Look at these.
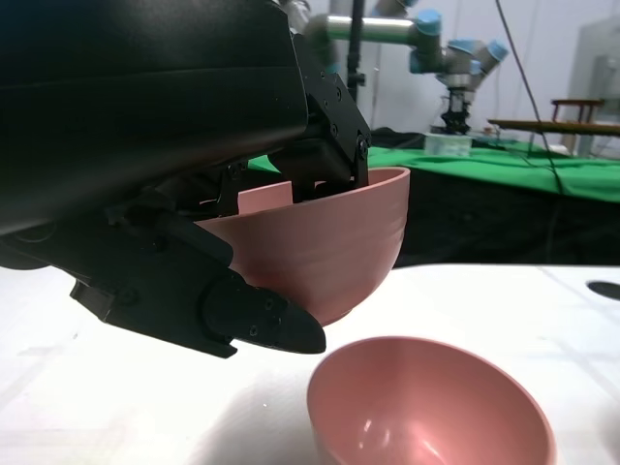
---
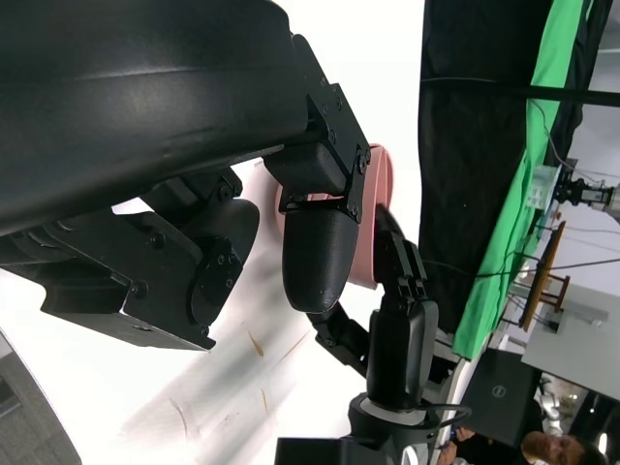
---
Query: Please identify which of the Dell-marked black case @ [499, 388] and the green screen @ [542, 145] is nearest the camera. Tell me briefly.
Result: Should be the green screen.
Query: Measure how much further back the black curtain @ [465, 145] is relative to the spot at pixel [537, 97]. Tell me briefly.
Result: That's about 16.2 cm.
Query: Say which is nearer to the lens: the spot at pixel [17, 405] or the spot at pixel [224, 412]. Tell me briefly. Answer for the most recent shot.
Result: That's the spot at pixel [224, 412].
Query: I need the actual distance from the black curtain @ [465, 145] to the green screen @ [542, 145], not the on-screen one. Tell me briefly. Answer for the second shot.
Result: My estimate is 20.3 cm.
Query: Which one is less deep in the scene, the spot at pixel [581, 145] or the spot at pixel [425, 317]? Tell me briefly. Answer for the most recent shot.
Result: The spot at pixel [425, 317], by the look of it.
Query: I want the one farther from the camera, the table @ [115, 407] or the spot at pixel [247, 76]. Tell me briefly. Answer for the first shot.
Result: Probably the table @ [115, 407].
